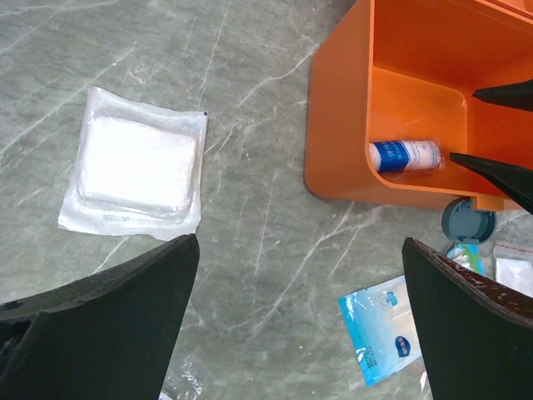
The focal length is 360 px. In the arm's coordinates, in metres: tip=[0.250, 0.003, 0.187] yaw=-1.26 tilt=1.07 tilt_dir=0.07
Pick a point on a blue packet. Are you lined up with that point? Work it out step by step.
Blue packet: at (377, 314)
Going straight down, the gripper lands at: (224, 246)
Gap right in the image: about 0.151 m
Gap up in the image: about -0.064 m
Image right, in the arm's axes = (cos(yaw), sin(yaw)) = (cos(-1.26), sin(-1.26)) = (0.306, -0.952)
Image up, in the arm's axes = (-sin(yaw), cos(yaw)) = (0.952, 0.306)
Move = gap right * image right + gap up * image up = 0.151 * (0.306, -0.952) + (-0.064) * (0.952, 0.306) = (-0.015, -0.163) m
Goal = tip + move = (0.250, 0.003) + (-0.015, -0.163) = (0.235, -0.160) m
Distance to move = sqrt((-0.015)^2 + (-0.163)^2) = 0.164 m
Lined up (within 0.02 m)? 0.164 >= 0.02, so no
